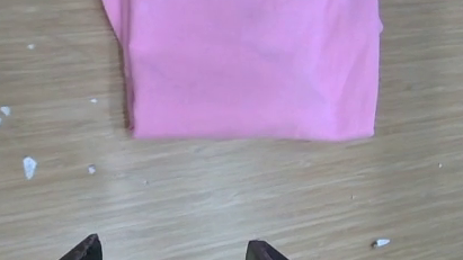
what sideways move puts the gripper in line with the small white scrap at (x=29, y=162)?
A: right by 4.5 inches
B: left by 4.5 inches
B
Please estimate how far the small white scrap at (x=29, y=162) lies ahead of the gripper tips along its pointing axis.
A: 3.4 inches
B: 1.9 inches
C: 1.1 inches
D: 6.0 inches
D
